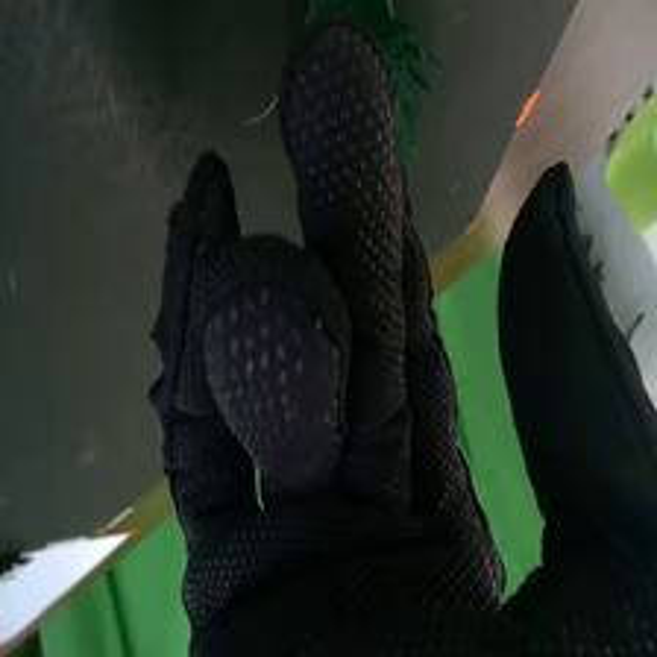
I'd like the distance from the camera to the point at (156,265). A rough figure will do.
14 cm
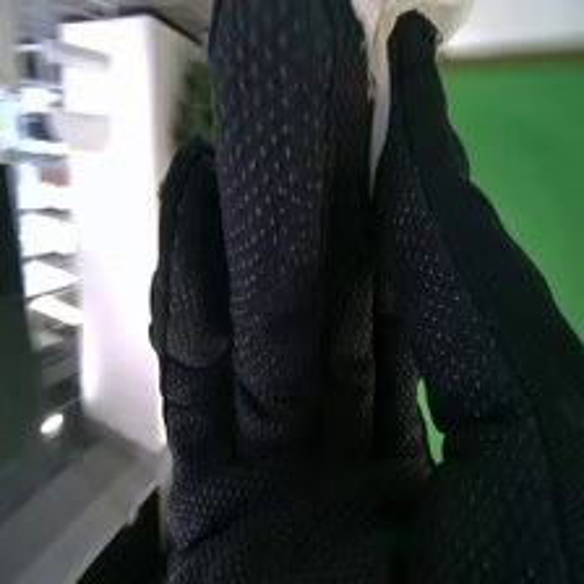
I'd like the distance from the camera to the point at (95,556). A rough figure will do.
252 cm
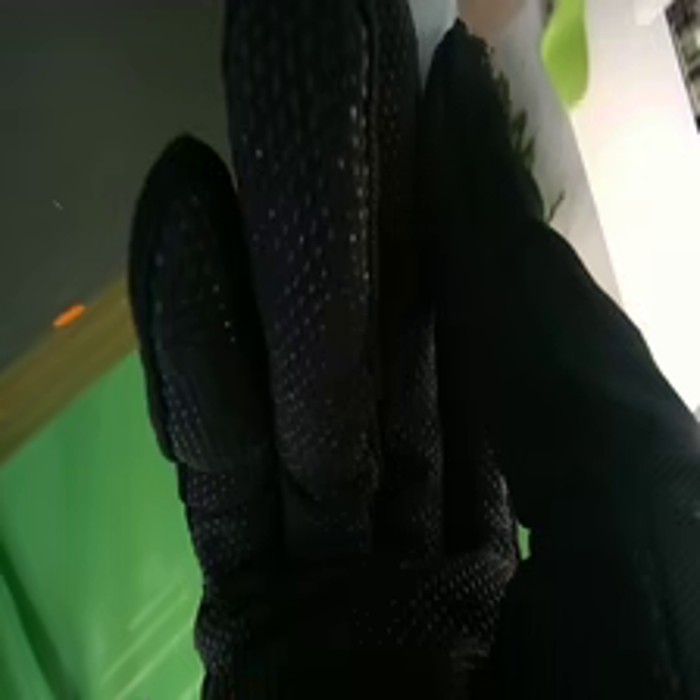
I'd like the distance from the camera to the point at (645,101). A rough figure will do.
232 cm
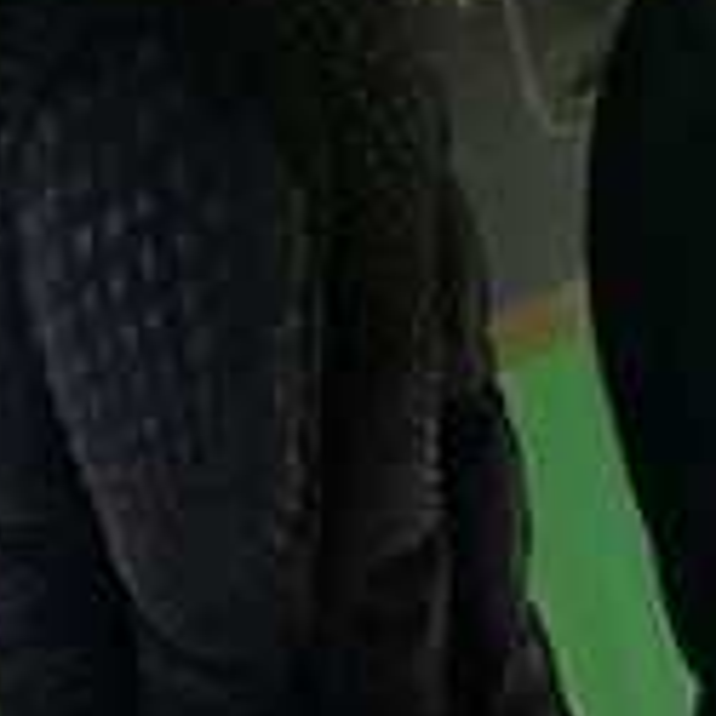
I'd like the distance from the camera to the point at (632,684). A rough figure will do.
132 cm
